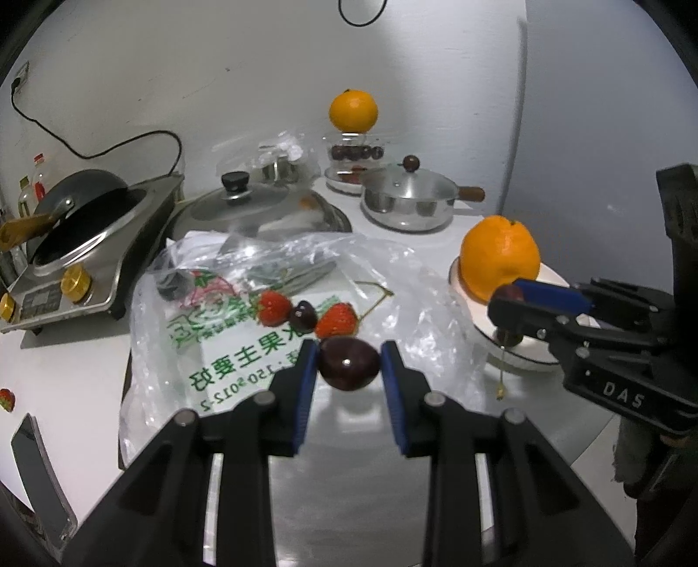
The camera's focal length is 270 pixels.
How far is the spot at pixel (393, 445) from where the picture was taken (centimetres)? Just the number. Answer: 16.7
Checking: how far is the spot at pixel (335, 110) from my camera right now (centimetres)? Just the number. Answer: 42.3
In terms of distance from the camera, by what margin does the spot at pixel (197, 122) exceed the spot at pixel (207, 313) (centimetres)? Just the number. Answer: 21.2
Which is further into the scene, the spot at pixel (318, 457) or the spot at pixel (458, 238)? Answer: spot at pixel (458, 238)
